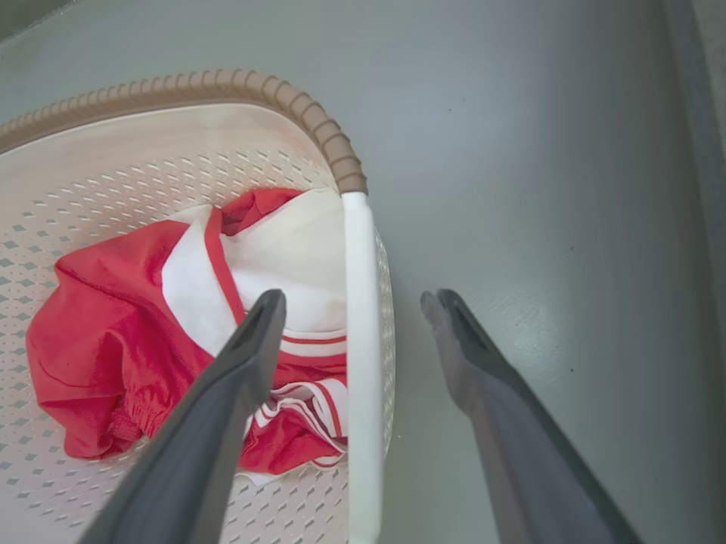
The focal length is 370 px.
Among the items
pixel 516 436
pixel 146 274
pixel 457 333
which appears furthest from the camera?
pixel 146 274

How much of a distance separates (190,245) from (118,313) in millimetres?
60

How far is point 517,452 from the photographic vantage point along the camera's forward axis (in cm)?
6.2

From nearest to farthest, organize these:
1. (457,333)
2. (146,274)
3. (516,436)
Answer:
(516,436) → (457,333) → (146,274)

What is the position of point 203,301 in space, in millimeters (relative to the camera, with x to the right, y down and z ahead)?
(-73, 14, 165)

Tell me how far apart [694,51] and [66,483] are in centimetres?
41.3

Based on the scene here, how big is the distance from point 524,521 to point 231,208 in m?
0.178

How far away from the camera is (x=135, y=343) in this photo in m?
0.177

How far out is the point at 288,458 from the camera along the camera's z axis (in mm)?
193

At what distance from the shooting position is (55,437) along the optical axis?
21.3 cm

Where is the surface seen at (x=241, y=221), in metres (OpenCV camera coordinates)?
(-0.064, -0.027, 0.191)

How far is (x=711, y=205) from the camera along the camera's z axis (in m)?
0.181

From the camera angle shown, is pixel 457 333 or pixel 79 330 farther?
pixel 79 330

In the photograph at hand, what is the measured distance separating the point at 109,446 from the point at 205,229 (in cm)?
15.5

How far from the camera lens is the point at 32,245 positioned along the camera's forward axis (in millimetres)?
196

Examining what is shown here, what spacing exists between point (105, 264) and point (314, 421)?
0.447 ft

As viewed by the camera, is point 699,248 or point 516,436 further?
point 699,248

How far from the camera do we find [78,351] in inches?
7.05

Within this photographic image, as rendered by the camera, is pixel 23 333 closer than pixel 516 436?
No

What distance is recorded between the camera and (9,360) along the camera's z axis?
0.656 feet

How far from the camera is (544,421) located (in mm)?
66

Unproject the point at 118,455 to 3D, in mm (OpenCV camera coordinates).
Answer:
(-157, 118, 225)

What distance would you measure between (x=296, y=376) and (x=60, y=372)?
0.404 ft
